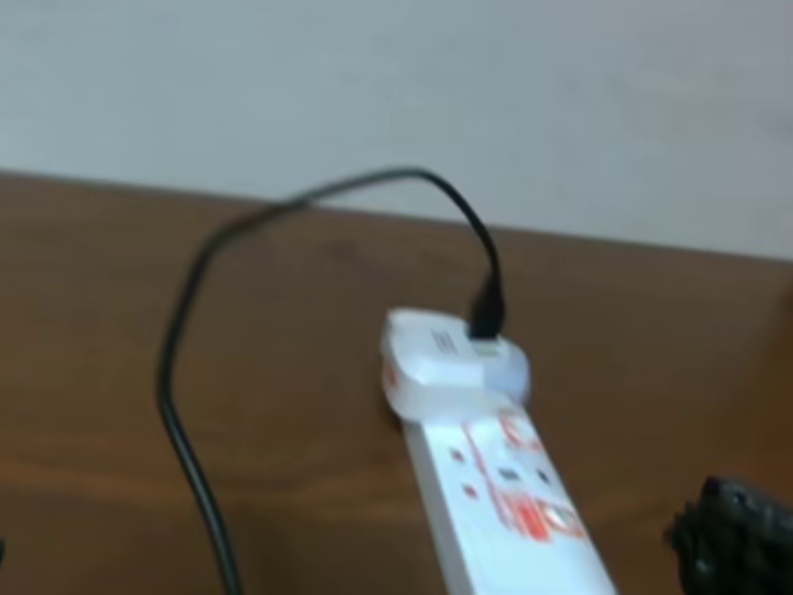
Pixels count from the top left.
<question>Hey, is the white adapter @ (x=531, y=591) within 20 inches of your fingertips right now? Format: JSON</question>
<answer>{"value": true}</answer>
